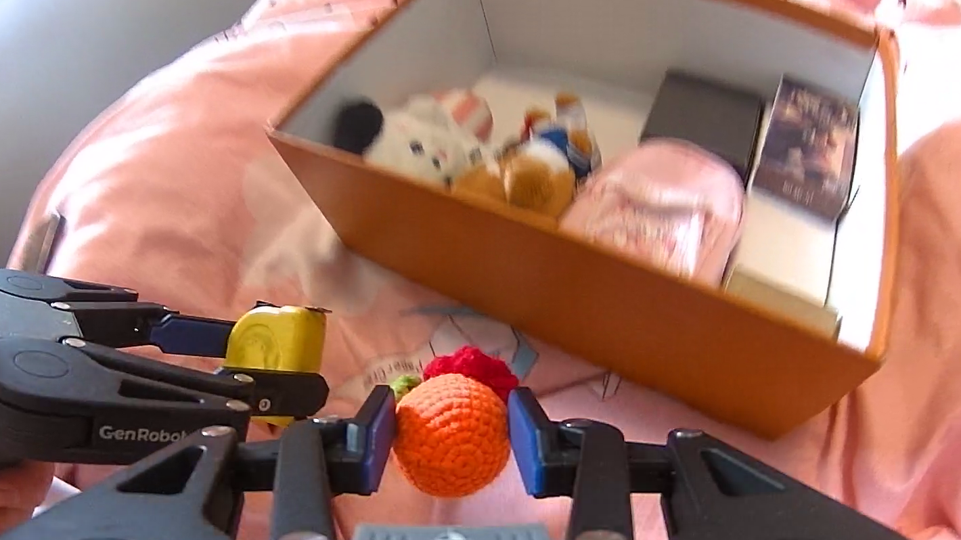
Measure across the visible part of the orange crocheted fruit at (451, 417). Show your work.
Physical span ≈ 3.2 cm
Edges: (451, 373), (451, 498)
Span in the image = 498 − 373 = 125 px
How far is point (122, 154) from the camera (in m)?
0.281
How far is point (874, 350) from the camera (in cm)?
12.5
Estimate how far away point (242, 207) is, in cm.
30.5
